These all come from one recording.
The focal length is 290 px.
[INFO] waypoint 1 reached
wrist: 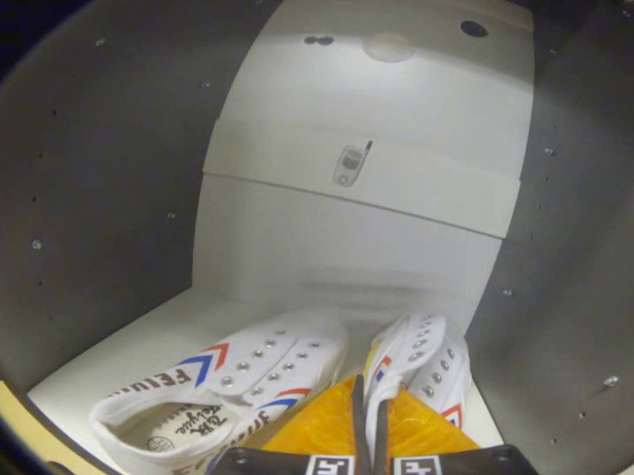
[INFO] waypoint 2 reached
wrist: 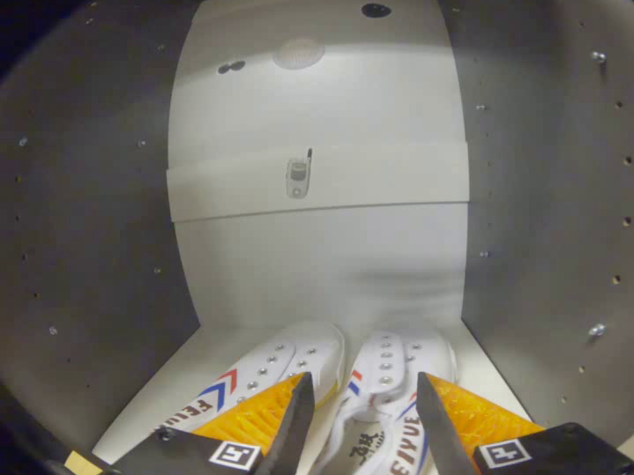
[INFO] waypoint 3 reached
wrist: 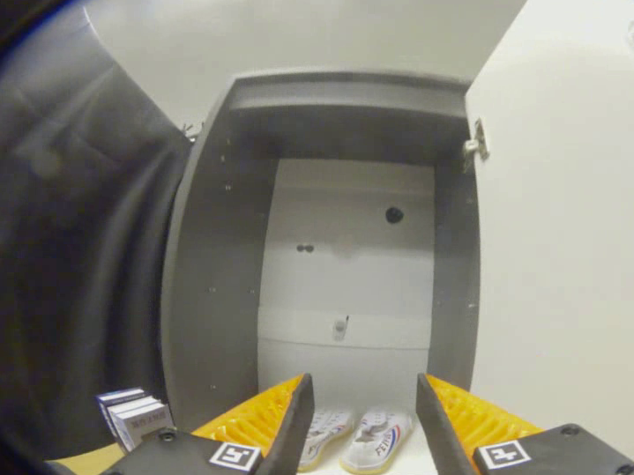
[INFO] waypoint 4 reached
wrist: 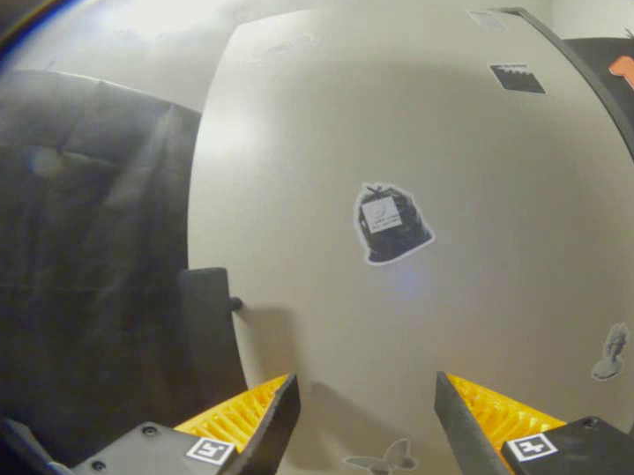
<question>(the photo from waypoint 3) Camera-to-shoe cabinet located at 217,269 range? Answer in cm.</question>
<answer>~38 cm</answer>
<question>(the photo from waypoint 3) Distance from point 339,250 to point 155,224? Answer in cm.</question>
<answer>~66 cm</answer>
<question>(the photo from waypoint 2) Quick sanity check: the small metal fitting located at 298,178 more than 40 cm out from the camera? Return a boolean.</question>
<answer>false</answer>
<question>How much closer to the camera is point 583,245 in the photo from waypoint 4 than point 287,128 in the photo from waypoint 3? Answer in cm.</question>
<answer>31 cm</answer>
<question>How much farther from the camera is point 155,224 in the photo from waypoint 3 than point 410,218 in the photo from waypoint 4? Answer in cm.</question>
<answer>69 cm</answer>
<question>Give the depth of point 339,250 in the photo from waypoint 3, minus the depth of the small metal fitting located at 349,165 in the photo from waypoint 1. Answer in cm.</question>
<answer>28 cm</answer>
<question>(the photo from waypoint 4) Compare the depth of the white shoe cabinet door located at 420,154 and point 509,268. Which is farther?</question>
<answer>the white shoe cabinet door located at 420,154</answer>
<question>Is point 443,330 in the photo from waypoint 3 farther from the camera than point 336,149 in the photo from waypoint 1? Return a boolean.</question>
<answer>true</answer>
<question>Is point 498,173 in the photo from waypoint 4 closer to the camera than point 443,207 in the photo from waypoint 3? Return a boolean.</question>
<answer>true</answer>
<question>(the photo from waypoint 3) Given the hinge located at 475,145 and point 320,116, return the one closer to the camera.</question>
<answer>the hinge located at 475,145</answer>
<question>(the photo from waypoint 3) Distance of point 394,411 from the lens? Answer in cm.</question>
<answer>~44 cm</answer>
